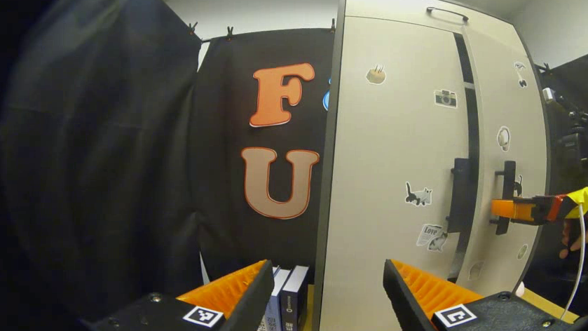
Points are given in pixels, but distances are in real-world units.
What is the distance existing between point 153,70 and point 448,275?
1.21m

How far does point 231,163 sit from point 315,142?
39.4 centimetres

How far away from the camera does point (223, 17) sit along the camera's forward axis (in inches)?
48.84

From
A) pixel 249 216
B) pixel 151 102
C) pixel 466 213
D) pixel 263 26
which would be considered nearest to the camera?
pixel 466 213

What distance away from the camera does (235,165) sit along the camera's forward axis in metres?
0.99

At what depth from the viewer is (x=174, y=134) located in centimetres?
90.4

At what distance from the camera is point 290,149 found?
92.8cm

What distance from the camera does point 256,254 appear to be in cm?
99.8

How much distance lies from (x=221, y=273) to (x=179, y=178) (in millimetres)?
586

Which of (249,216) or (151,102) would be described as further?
(249,216)

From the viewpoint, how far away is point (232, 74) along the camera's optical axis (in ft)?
3.28

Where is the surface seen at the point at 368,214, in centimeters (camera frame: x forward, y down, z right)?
(36.7, 9.8, 12.7)

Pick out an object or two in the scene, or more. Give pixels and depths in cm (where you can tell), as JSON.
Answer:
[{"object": "white cable", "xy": [581, 264]}, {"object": "dark vertical handle", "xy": [460, 195], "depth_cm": 30.3}, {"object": "small handle", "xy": [446, 11], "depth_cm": 33.8}]

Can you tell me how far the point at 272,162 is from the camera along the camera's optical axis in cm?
94.7

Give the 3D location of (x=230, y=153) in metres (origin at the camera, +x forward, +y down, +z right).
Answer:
(0.994, -0.060, -0.289)

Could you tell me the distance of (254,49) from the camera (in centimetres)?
98.7

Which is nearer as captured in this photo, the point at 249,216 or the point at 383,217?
the point at 383,217

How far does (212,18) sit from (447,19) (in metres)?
1.60
